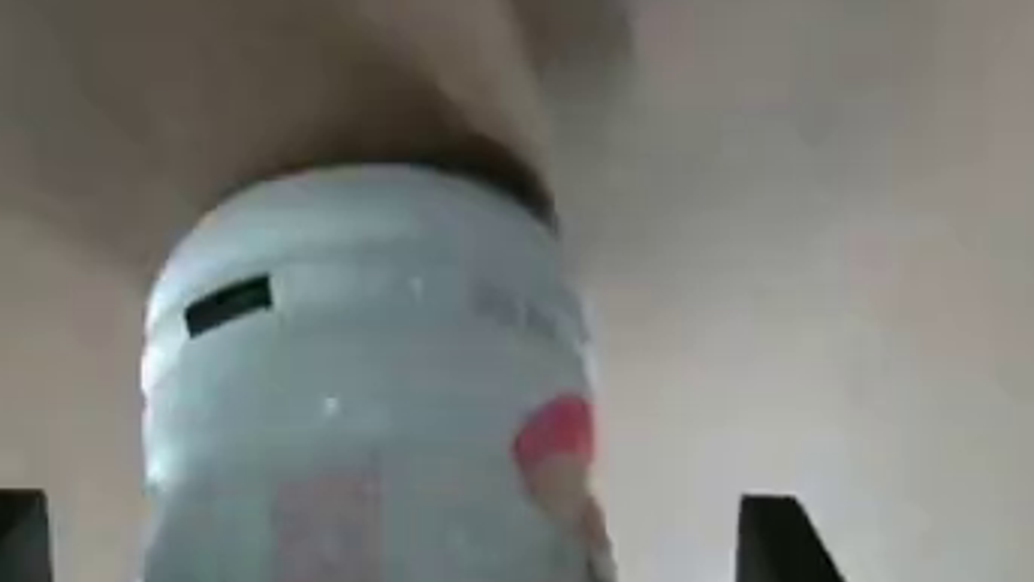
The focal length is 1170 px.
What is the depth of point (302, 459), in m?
0.131
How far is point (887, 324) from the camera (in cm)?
21.2
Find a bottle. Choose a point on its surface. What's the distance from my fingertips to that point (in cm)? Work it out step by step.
Where the fingertips would meet: at (401, 511), depth: about 15.6 cm
Bottle: at (381, 538), depth: about 12.6 cm
Forward = object depth - fingertip depth = 12.6 - 15.6 = -3.0 cm
Right of the fingertips: about -0.1 cm
Down from the fingertips: about -0.7 cm
Distance = sqrt(forward^2 + right^2 + down^2) = sqrt((-3.0)^2 + (-0.1)^2 + (-0.7)^2) = 3.1 cm
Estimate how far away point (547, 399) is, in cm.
14.4
